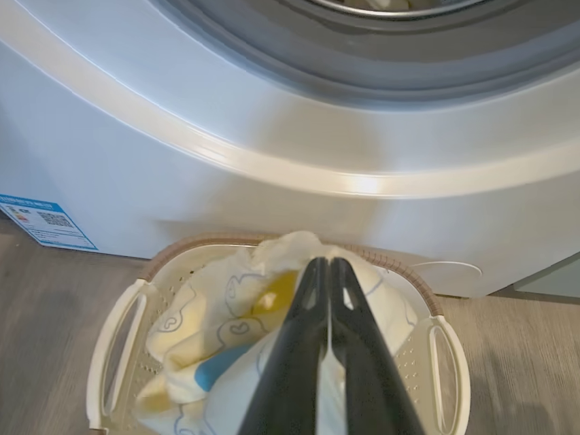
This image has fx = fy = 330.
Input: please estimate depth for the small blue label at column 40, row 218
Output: 36 cm, roughly.
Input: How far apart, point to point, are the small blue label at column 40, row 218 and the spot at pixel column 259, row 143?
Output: That's roughly 26 cm.
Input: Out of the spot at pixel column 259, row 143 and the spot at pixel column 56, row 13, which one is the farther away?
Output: That's the spot at pixel column 259, row 143.
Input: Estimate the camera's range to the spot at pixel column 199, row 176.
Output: That's 27 cm.
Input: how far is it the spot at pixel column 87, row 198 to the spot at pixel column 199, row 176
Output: My estimate is 12 cm.
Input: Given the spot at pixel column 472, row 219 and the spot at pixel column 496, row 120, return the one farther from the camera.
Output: Farther: the spot at pixel column 472, row 219
